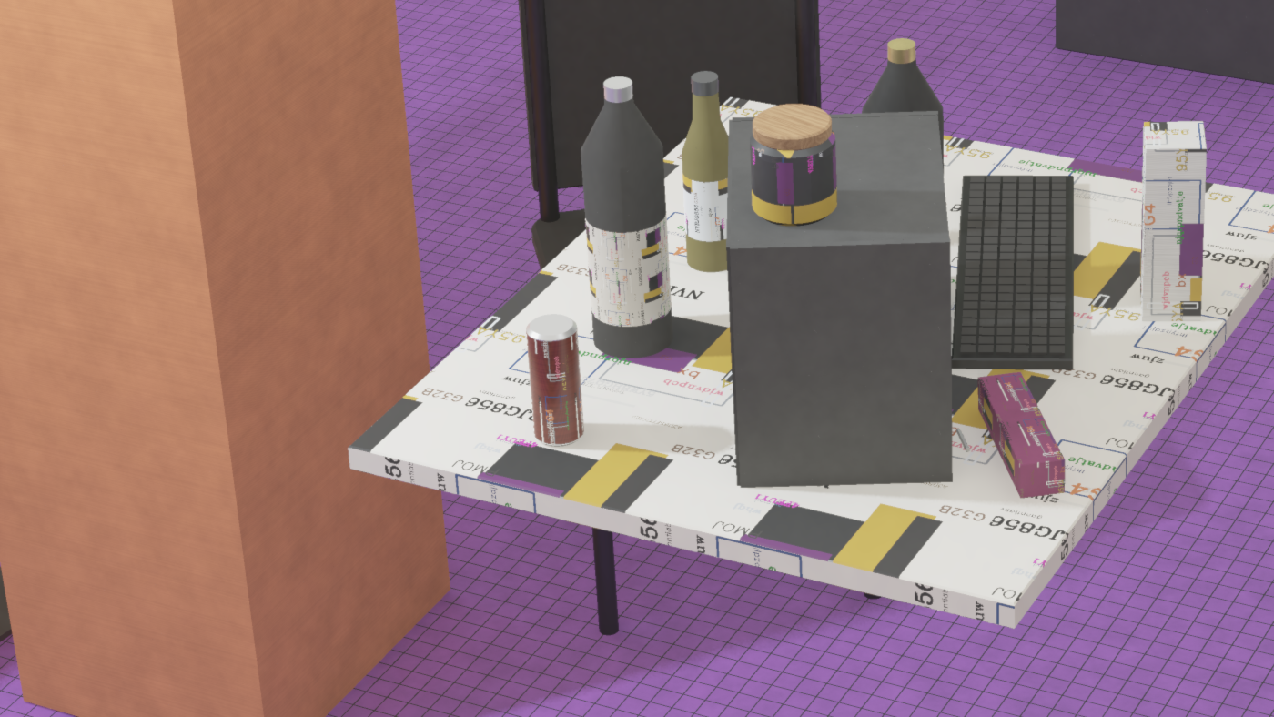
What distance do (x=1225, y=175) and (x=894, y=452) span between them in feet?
8.593

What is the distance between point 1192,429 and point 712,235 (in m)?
1.571

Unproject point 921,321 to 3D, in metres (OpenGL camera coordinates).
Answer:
(0.282, 0.037, -3.501)

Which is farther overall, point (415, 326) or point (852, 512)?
point (415, 326)

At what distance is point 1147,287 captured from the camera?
383.6 centimetres

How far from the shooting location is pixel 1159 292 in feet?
12.592

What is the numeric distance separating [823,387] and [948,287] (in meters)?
0.168

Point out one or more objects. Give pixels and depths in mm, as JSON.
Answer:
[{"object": "jar", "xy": [793, 165], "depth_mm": 3461}]

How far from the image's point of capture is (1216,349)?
384.0 cm

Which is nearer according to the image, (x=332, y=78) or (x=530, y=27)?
(x=332, y=78)

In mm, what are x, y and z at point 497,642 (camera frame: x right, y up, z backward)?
(-196, -398, -4939)

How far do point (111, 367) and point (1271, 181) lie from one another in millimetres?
2358

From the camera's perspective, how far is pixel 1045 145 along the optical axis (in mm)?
6188

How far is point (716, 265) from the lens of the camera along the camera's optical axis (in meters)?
4.002

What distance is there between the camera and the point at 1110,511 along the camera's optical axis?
515.0 cm

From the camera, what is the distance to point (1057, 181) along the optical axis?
412.0 centimetres

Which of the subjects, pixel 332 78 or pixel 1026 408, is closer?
pixel 1026 408

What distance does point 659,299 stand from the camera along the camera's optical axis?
12.549 feet
